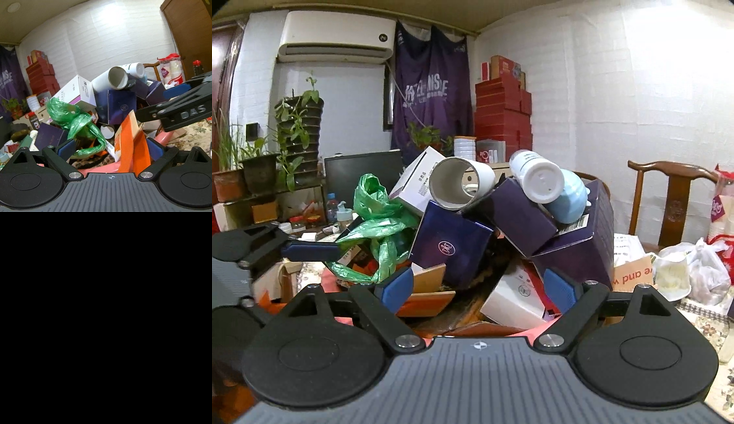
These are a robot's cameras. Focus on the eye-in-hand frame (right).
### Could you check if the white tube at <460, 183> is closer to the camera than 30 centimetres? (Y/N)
Y.

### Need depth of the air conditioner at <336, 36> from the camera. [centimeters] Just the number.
106.4

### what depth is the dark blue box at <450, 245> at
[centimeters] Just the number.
19.7

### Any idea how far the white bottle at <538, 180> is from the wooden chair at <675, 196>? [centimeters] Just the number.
98.1

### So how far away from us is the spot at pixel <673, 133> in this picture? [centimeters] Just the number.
97.2

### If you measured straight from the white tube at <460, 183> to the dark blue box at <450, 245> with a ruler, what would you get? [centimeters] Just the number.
5.1

